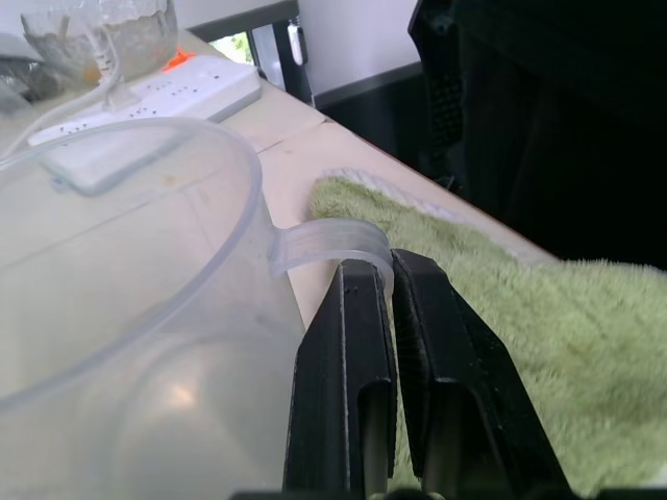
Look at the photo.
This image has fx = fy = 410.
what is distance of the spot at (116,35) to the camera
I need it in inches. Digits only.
16.5
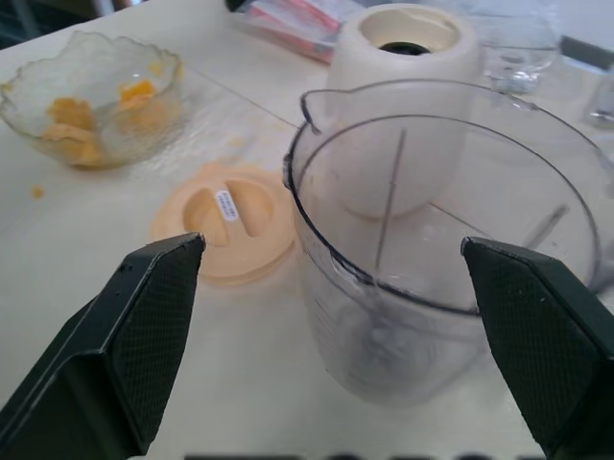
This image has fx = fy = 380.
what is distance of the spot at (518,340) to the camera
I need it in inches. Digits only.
3.0
